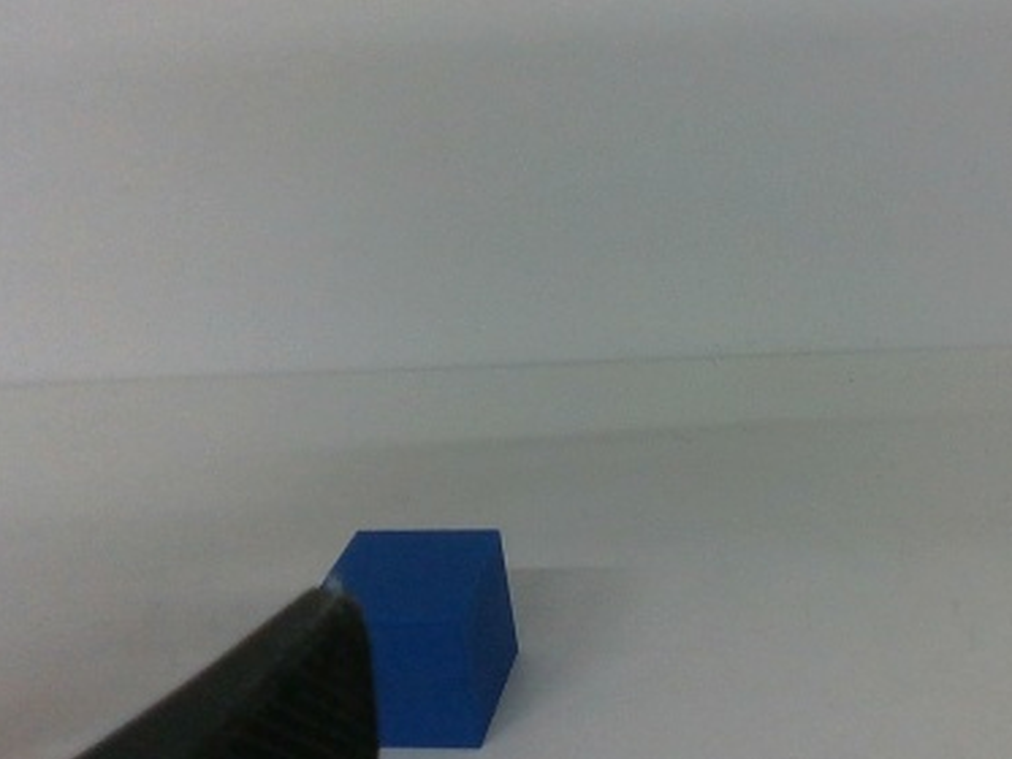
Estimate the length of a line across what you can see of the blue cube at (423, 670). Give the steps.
Real size: about 6.9 cm
Edges: (423, 532), (423, 746)
Apparent size = 746 - 532 = 214 px
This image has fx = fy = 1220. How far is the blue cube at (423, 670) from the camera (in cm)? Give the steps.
Depth = focal length * real size / apparent size = 1220 * 6.9 / 214 = 39.3 cm
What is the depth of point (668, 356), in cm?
66.1
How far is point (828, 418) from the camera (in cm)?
58.6
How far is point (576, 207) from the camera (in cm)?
62.9
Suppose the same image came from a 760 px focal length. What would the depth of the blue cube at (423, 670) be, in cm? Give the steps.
Depth = focal length * real size / apparent size = 760 * 6.9 / 214 = 24.5 cm
